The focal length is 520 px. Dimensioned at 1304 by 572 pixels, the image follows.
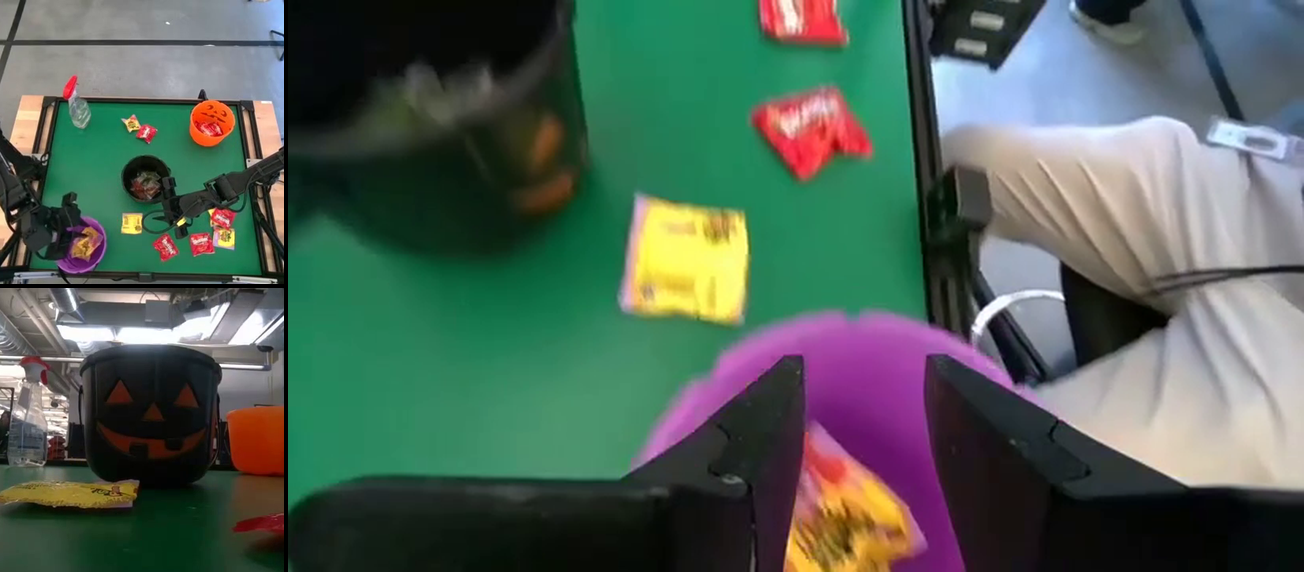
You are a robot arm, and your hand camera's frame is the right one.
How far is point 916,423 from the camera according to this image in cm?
23.7

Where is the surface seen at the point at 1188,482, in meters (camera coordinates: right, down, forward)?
(0.355, 0.175, 0.465)

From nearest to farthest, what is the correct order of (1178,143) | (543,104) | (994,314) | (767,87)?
1. (543,104)
2. (767,87)
3. (1178,143)
4. (994,314)

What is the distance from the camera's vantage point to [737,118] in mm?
396

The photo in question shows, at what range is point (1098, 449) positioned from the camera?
0.063 metres

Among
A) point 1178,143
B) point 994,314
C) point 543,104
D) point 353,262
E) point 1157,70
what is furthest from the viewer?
point 1157,70

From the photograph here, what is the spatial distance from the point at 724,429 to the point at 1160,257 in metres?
0.714

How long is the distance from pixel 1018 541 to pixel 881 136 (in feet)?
1.286

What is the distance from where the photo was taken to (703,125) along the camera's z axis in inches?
15.22

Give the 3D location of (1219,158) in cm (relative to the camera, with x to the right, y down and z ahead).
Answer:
(51.0, -16.1, 61.7)

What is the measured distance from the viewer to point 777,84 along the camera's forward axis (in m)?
0.419

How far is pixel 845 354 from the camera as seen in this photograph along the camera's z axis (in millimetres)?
211

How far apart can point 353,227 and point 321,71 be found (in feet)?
0.269

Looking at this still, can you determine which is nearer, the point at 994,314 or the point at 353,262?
the point at 353,262

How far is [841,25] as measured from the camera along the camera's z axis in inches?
18.15

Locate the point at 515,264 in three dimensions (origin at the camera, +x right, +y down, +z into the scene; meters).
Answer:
(-0.176, -0.016, 0.316)

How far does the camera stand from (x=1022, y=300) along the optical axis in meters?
1.290

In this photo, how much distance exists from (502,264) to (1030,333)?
120.3cm

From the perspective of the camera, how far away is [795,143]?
387 mm

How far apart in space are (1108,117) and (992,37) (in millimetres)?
1374

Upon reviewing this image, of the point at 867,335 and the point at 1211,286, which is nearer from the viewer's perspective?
the point at 867,335

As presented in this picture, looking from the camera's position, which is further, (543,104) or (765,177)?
(765,177)

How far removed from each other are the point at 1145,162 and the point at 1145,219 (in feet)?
0.256
